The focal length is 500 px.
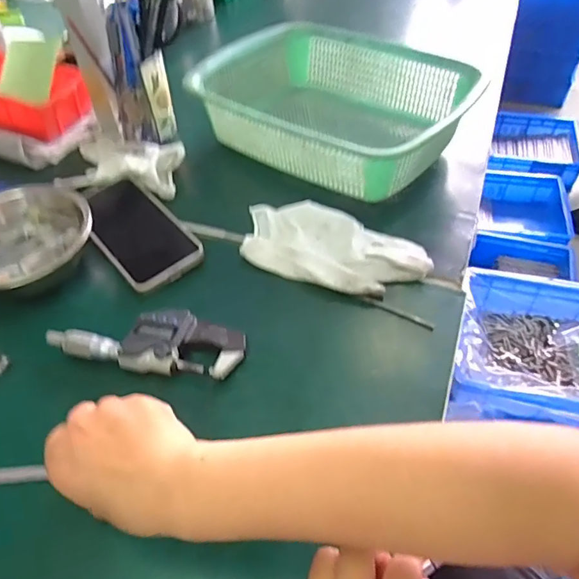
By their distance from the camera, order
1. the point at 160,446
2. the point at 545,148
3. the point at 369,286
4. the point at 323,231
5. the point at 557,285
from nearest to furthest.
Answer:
the point at 160,446, the point at 369,286, the point at 323,231, the point at 557,285, the point at 545,148

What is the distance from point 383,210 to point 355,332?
18.5cm

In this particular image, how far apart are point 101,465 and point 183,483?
53 mm

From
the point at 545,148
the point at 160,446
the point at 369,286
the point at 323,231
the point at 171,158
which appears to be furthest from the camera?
the point at 545,148

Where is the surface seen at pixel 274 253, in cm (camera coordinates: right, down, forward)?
(-1.4, -3.2, 45.9)

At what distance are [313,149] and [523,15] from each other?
65.77 inches

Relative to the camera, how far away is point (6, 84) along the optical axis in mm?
639

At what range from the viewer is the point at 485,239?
139.2 centimetres

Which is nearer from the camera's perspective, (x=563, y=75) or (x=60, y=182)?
(x=60, y=182)

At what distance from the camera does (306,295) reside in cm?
44.4

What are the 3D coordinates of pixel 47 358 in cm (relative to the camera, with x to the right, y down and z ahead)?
(-19.9, 5.8, 40.8)

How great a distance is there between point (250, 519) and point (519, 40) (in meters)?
2.030

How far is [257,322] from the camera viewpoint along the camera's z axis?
1.413 feet

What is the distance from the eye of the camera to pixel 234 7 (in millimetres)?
954

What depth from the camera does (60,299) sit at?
45.6cm

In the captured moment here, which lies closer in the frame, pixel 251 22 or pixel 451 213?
pixel 451 213

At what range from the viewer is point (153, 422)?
0.291m

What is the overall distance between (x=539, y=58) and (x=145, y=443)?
78.67 inches

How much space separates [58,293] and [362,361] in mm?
282

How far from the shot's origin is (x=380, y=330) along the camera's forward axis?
414 mm

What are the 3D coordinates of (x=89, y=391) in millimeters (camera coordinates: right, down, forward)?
(-156, 80, 388)

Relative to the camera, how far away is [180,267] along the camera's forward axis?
0.462 m

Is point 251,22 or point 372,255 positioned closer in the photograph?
point 372,255
